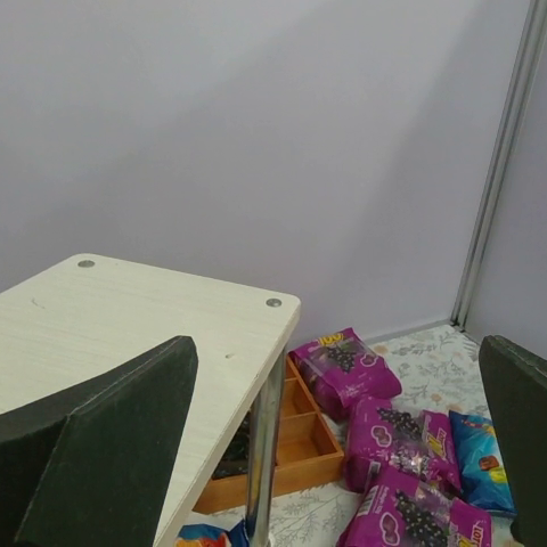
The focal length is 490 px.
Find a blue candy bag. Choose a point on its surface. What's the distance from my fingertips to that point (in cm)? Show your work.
Where the fingertips would meet: pixel (340, 340), depth ≈ 14.9 cm
Blue candy bag: pixel (488, 495), depth ≈ 62.9 cm
Ahead = object depth - fingertip depth = 62.9 - 14.9 = 48.0 cm
Right of the fingertips ≈ 18.4 cm
Down from the fingertips ≈ 26.0 cm
Distance = √(ahead² + right² + down²) = √(48.0² + 18.4² + 26.0²) = 57.6 cm
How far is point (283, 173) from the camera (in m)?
0.773
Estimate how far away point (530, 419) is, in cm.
11.0
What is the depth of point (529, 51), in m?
0.929
